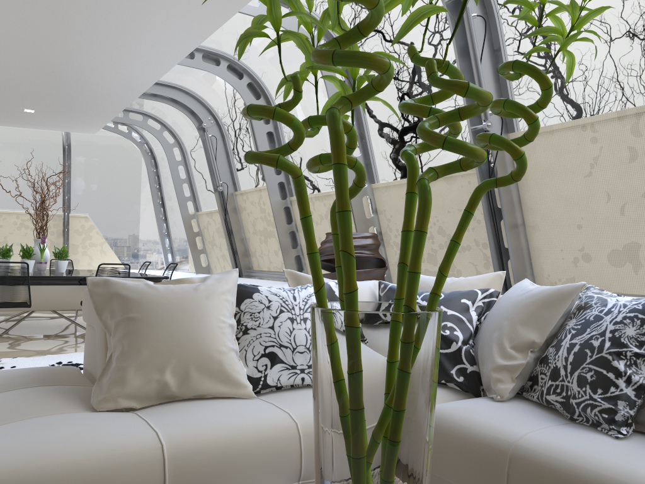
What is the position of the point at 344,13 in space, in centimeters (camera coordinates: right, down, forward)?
(19, -195, 476)

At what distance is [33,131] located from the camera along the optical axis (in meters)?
9.48

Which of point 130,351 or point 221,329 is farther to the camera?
point 221,329

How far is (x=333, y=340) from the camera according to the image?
2.58 ft

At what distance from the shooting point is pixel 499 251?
397 centimetres

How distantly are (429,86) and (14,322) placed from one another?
6827mm

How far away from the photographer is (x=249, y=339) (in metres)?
2.26

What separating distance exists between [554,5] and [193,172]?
6.57 meters

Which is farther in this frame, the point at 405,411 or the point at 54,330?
the point at 54,330

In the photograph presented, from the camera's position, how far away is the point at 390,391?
2.50 feet

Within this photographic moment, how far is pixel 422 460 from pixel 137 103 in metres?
8.31

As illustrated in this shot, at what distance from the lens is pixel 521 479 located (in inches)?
66.3

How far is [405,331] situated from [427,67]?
36 cm

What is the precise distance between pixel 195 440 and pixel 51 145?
9.40m

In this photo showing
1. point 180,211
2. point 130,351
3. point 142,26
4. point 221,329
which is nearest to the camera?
point 130,351

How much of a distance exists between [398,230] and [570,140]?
1.89m

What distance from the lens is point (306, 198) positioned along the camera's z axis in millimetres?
890

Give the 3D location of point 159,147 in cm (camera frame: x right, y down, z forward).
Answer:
(-289, -166, 987)

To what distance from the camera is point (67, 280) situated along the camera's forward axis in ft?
20.4

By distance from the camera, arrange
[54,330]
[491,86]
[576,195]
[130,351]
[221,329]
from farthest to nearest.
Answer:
[54,330] → [491,86] → [576,195] → [221,329] → [130,351]

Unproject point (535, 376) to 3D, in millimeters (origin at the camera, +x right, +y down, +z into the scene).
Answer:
(815, 516, 2143)

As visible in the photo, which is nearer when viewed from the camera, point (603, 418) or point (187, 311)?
point (603, 418)

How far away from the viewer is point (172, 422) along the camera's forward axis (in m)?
1.78
